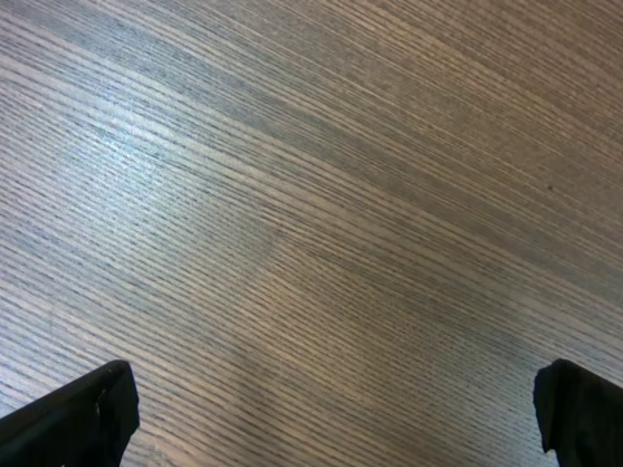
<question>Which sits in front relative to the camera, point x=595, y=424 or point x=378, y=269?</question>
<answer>point x=595, y=424</answer>
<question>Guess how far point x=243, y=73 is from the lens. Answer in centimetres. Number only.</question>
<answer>17.2</answer>
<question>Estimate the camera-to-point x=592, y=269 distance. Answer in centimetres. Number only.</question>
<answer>17.8</answer>
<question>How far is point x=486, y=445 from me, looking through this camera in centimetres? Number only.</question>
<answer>17.1</answer>
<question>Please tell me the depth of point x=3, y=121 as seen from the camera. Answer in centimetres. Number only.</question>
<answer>16.5</answer>
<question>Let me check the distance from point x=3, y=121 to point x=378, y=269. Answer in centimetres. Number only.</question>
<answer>15.3</answer>
